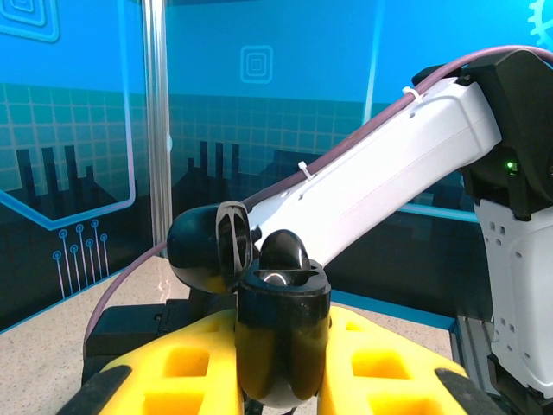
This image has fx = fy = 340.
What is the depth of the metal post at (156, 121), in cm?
80.4
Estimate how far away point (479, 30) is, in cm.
55.6
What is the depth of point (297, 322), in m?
0.06
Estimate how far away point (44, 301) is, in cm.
64.9
